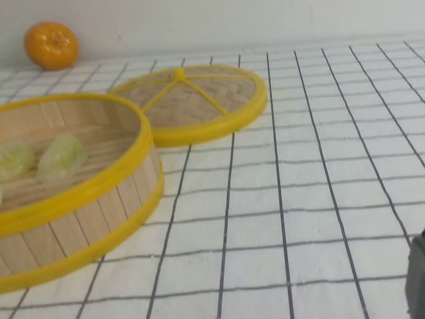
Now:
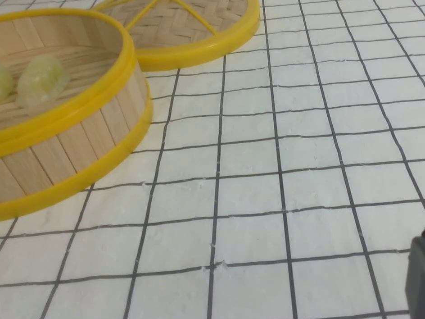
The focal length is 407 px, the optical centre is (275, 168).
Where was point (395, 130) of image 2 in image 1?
[395, 206]
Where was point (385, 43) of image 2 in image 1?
[383, 124]
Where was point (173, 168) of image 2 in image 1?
[181, 240]
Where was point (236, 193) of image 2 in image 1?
[241, 266]
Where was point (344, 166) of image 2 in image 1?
[347, 240]
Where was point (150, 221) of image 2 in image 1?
[157, 293]
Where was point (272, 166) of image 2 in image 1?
[277, 239]
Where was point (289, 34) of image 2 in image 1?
[294, 113]
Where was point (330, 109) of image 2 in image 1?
[332, 184]
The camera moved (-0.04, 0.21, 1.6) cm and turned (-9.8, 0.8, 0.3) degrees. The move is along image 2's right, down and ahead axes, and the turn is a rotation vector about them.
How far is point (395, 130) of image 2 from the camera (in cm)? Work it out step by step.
Match in image 1: (395, 206)
Lens distortion: small
Corrected for the turn = (395, 206) rotated by (9.8, -0.8, -0.3) degrees = (389, 136)
Shift in x = 389 - 395 = -6 px, too small to triangulate
Depth by eye ≈ 34.1 cm
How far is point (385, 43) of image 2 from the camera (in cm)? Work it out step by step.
Match in image 1: (383, 124)
Lens distortion: small
Corrected for the turn = (383, 124) rotated by (9.8, -0.8, -0.3) degrees = (380, 51)
Shift in y = 51 - 43 = 8 px, too small to triangulate
Depth by eye ≈ 45.3 cm
